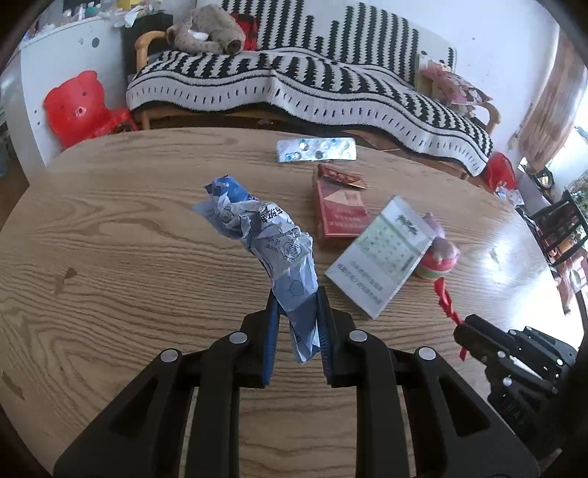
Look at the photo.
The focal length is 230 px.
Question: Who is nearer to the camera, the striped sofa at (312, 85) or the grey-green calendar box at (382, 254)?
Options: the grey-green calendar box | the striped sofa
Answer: the grey-green calendar box

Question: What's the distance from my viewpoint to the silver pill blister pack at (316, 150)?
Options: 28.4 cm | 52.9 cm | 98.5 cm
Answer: 28.4 cm

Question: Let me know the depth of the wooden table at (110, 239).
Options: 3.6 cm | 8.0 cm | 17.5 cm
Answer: 17.5 cm

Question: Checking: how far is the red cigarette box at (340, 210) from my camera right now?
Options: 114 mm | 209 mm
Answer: 209 mm

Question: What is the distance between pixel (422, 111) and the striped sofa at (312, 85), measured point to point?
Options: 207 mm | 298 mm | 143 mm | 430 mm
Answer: 430 mm

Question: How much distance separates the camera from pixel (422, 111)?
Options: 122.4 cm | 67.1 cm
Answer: 67.1 cm

